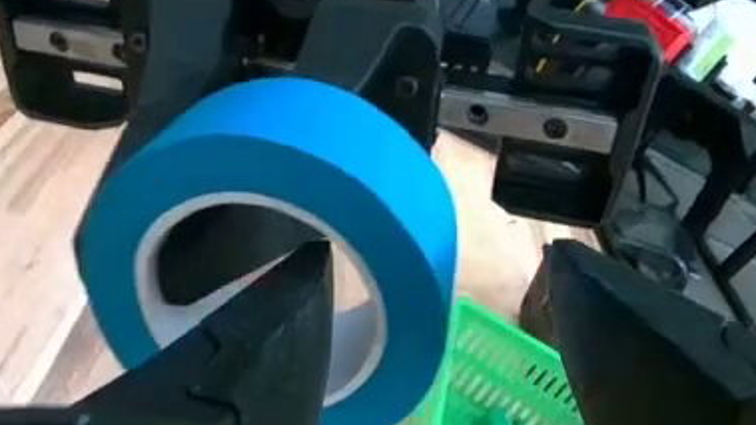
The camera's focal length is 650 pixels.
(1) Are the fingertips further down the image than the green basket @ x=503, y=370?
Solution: No.
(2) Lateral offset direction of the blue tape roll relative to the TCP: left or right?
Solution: The blue tape roll? left.
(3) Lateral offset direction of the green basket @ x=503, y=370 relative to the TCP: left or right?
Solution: The green basket? right.
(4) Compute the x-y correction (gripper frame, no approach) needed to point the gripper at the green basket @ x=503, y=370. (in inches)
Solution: Move 2.1in right and 7.4in down.
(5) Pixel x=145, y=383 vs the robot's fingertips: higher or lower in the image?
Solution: Pixel x=145, y=383 is lower in the image.
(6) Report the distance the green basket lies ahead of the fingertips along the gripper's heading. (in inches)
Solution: 8.1in along the approach axis.
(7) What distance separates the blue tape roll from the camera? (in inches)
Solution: Close to 3.4in.
